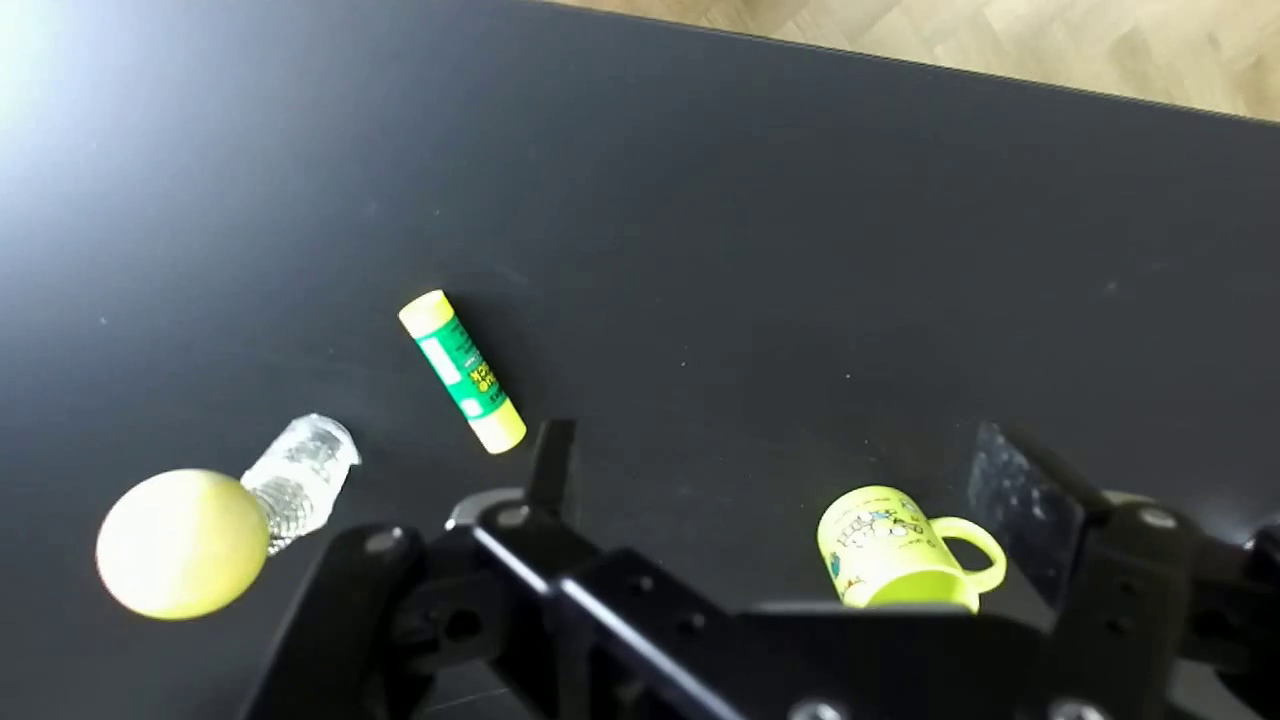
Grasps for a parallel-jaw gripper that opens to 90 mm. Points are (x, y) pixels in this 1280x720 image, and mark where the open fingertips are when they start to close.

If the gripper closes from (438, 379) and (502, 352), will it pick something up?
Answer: Yes

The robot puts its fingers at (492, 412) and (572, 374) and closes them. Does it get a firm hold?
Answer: No

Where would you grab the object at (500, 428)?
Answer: [[429, 385], [510, 344]]

